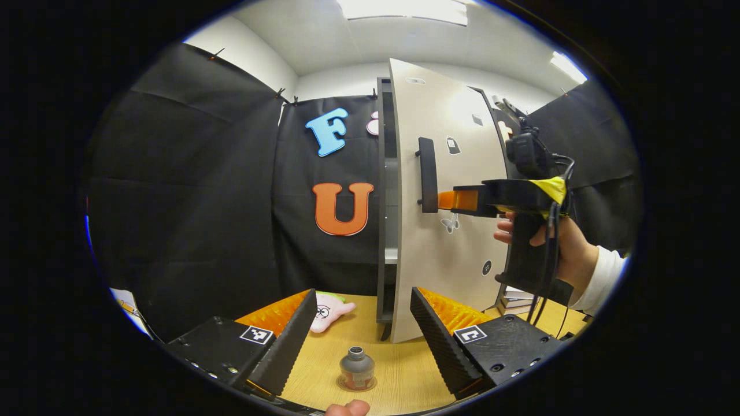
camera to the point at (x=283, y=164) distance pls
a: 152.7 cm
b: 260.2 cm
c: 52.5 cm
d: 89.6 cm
d
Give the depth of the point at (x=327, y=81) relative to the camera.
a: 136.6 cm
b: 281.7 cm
a
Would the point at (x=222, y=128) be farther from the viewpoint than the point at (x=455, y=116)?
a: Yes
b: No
a
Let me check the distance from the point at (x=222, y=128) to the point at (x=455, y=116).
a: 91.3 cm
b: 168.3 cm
a
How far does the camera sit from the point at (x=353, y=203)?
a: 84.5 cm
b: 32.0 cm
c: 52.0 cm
a
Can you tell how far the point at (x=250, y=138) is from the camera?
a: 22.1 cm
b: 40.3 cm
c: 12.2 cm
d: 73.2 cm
d
